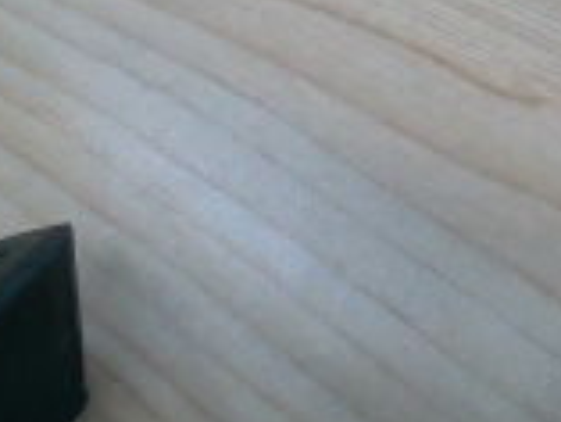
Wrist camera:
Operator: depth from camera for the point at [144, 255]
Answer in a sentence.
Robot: That's 4.4 inches.
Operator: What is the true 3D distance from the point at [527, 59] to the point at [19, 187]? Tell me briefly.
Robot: Close to 3.3 inches.
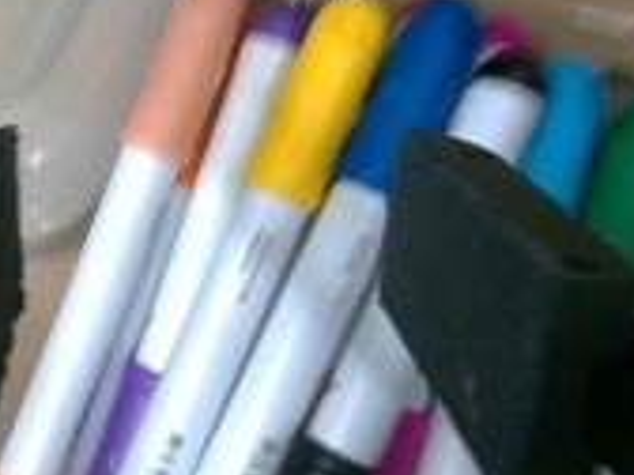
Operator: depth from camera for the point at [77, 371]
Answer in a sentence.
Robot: That's 7.2 inches.
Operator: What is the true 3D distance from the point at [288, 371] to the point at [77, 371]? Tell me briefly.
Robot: Close to 1.9 inches.
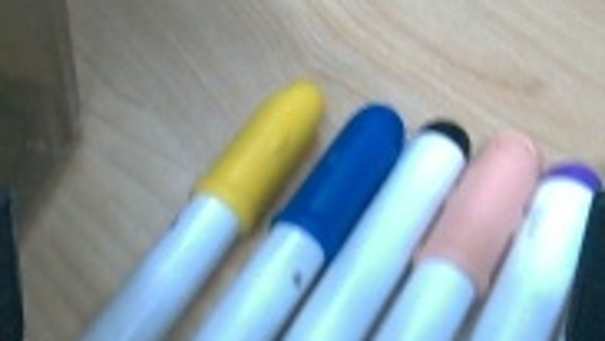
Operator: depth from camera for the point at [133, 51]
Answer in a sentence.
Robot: That's 8.6 inches.
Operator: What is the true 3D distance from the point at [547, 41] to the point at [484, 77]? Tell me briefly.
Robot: Close to 1.1 inches.
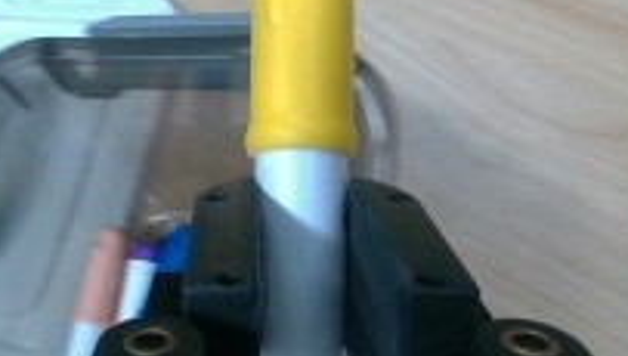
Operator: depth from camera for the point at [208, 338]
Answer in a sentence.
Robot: That's 3.0 inches.
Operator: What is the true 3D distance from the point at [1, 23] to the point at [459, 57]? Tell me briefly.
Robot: Close to 11.1 inches.
